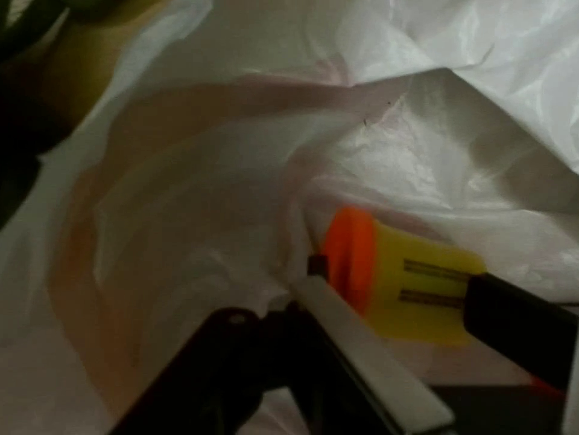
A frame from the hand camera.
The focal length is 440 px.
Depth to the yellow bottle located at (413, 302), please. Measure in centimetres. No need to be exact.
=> It's about 14 centimeters away.
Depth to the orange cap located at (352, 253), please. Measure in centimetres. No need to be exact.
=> It's about 14 centimeters away.
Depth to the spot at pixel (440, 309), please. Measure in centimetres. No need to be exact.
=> It's about 15 centimeters away.
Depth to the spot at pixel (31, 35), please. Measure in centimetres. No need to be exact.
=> It's about 17 centimeters away.
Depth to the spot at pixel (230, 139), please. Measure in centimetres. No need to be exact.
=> It's about 18 centimeters away.
